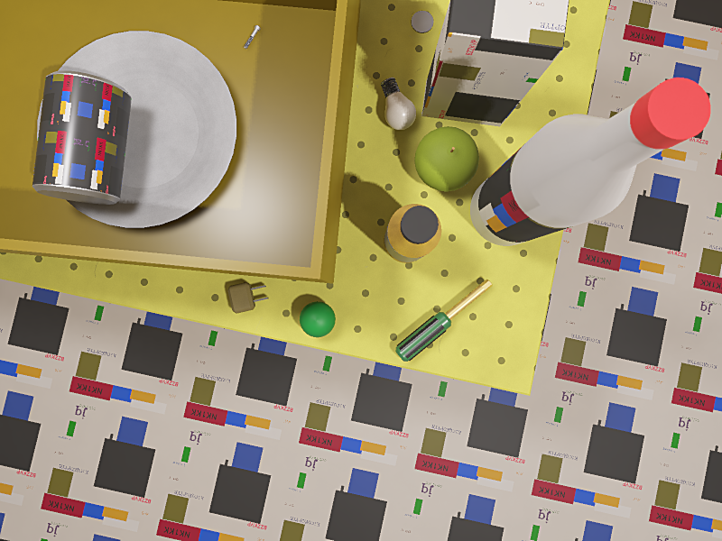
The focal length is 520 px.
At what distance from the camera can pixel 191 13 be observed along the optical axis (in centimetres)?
55.6

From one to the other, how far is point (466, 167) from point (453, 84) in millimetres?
78

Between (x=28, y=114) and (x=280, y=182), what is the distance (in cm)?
28.0

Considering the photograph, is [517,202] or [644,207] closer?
[517,202]

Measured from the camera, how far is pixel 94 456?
1219mm

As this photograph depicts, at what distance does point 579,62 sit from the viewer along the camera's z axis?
1.818 ft

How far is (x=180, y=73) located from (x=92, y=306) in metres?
0.88

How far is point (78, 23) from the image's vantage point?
556 millimetres

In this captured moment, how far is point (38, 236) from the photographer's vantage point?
54.5cm

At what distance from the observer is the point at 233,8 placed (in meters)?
0.56

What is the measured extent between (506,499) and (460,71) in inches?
42.50

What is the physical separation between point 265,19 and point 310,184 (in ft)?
0.61

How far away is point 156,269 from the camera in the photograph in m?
0.55

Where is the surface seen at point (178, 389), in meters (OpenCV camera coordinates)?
(-0.434, 0.284, 1.225)

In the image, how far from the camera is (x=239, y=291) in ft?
1.73

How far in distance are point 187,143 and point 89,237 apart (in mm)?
143

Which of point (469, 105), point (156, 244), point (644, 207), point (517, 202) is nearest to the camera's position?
point (517, 202)

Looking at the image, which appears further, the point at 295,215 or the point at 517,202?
the point at 295,215

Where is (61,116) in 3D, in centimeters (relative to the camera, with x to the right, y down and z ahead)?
(-26.7, -13.7, 46.1)

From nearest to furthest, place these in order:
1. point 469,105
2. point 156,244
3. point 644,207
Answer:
1. point 469,105
2. point 156,244
3. point 644,207

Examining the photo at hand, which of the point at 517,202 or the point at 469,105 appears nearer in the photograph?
the point at 517,202

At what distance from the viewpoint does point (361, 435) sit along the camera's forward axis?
1218mm

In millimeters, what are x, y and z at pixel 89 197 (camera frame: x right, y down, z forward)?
(-256, -68, 487)
